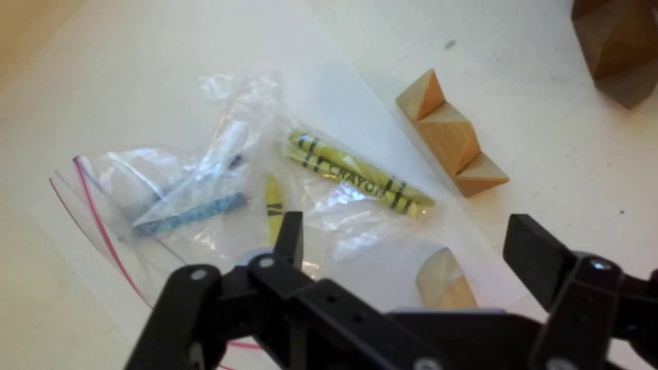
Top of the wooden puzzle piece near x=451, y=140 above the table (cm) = 2.2
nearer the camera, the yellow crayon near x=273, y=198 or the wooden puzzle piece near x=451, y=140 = wooden puzzle piece
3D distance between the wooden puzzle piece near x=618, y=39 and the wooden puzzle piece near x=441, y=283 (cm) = 13.4
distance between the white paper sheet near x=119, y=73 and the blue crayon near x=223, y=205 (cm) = 9.9
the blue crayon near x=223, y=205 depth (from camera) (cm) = 22.0
